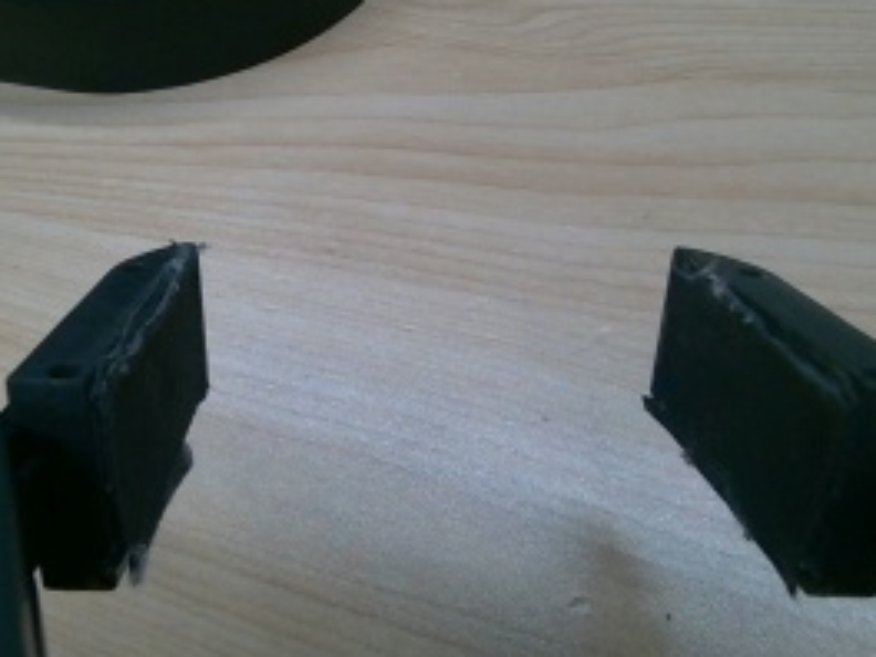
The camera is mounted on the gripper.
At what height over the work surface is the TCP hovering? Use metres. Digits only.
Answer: 0.029
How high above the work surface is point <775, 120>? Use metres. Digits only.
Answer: 0.000
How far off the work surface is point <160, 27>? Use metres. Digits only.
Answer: 0.019
